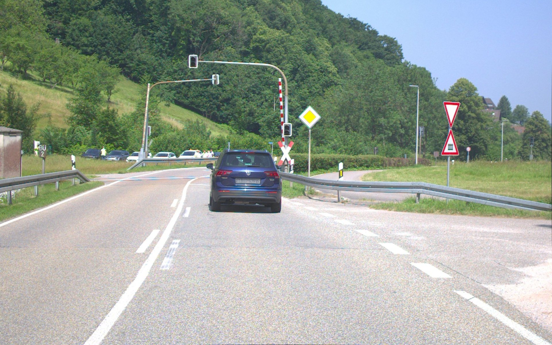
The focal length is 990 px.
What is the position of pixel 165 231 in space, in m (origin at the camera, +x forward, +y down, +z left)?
(18.63, 1.18, 2.05)

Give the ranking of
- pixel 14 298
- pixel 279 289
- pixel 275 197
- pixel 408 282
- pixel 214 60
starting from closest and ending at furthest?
1. pixel 14 298
2. pixel 279 289
3. pixel 408 282
4. pixel 275 197
5. pixel 214 60

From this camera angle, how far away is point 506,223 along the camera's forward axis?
75.0 ft

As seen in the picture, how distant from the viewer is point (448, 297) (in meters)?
10.8

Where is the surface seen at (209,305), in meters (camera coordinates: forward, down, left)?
(9.99, 1.38, 0.66)

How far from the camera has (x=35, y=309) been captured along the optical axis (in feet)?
31.6

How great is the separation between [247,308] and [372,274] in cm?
324

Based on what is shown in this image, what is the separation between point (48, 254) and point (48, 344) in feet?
23.2

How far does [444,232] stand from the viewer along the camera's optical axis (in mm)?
20061

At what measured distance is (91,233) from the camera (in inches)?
718

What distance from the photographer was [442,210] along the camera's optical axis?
26.6 metres

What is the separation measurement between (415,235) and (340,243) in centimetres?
300

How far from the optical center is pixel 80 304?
997 cm

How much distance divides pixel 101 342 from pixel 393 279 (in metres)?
5.14

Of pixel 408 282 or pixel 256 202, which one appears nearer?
pixel 408 282

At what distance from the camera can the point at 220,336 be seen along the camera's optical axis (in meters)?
8.40

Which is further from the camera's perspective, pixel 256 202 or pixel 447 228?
pixel 256 202

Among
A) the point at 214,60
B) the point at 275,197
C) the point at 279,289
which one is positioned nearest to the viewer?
the point at 279,289

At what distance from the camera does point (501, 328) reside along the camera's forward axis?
29.0ft

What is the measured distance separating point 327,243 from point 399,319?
25.1ft

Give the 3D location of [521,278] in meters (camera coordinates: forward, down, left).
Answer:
(12.91, 1.43, -3.24)

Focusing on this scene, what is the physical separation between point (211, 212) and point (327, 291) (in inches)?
535

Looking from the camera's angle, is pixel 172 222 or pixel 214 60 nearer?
pixel 172 222
